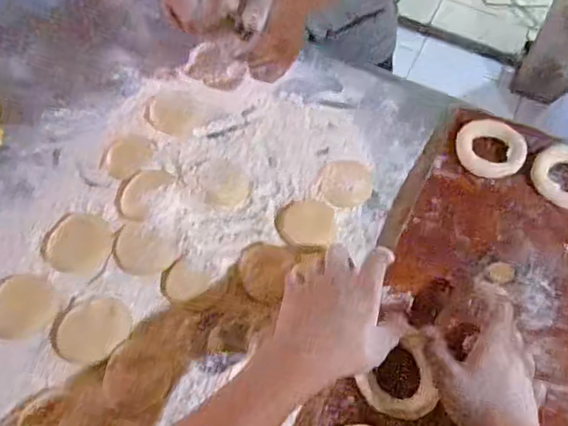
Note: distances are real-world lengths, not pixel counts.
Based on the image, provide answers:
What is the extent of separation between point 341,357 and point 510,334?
15.5 centimetres

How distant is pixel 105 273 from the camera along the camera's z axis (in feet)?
1.98

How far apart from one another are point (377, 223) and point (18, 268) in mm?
377

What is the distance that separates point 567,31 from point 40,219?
177.1cm

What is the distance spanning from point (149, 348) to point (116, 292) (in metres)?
0.07

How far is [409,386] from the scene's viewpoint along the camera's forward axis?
19.83 inches

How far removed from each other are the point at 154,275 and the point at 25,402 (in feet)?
0.50

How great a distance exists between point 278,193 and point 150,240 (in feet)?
0.48

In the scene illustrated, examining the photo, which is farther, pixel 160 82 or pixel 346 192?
pixel 160 82

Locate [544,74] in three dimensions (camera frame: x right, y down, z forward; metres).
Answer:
(0.929, -0.493, 1.896)

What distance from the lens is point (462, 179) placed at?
0.65m

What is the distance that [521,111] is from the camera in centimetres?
200.7

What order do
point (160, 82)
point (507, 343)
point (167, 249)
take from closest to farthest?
point (507, 343) → point (167, 249) → point (160, 82)

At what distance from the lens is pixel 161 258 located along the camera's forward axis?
0.61 m

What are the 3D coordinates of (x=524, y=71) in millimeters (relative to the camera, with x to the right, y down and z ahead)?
(885, -520, 1963)

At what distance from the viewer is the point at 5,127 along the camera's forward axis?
2.338ft

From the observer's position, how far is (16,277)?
0.60 meters

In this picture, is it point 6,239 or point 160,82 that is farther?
point 160,82

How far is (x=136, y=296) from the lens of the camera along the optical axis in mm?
587

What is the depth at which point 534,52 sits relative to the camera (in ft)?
6.29

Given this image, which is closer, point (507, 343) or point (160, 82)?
point (507, 343)

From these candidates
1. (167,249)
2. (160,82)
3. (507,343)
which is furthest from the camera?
(160,82)

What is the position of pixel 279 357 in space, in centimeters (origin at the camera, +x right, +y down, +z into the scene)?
(0.0, 10.5, 42.6)
